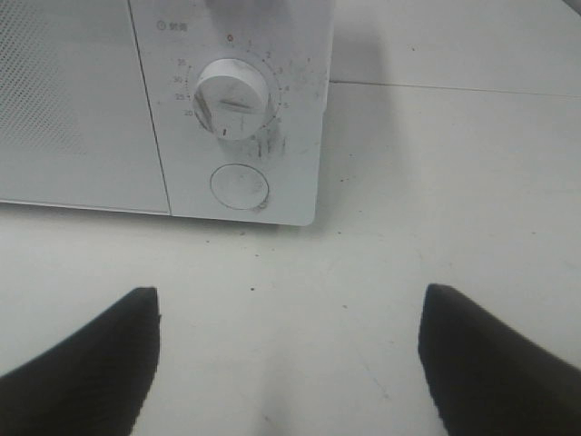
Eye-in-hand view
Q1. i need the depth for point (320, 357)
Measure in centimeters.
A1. Around 24.0 cm

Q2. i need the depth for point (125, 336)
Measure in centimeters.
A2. Around 9.6 cm

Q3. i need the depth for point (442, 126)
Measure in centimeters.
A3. Around 42.8 cm

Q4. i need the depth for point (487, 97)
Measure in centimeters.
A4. Around 47.5 cm

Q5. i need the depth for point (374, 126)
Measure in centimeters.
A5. Around 42.5 cm

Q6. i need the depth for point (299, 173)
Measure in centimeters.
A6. Around 26.4 cm

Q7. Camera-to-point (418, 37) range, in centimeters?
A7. Around 60.0 cm

